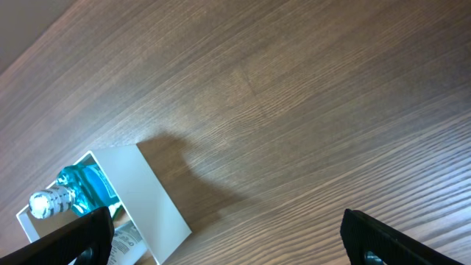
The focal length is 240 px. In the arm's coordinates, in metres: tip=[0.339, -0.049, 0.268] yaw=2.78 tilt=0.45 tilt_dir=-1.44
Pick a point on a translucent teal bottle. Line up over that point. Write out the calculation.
Translucent teal bottle: at (82, 193)
Going straight down, the gripper lands at: (275, 149)
Offset right in the picture ≈ -0.234 m
Offset up in the picture ≈ -0.052 m
Picture right, in the arm's axes = (cos(yaw), sin(yaw)) = (cos(2.78), sin(2.78)) = (-0.935, 0.354)
Picture up, in the arm's axes = (-sin(yaw), cos(yaw)) = (-0.354, -0.935)
Move = offset right · picture right + offset up · picture up = -0.234 · (-0.935, 0.354) + (-0.052) · (-0.354, -0.935) = (0.237, -0.034) m
New position = tip + move = (0.339, -0.049) + (0.237, -0.034) = (0.576, -0.083) m
Length of the move = √(0.237² + (-0.034)²) = 0.239 m
Lined up to begin with (within 0.02 m)? 0.239 ≥ 0.02, so no
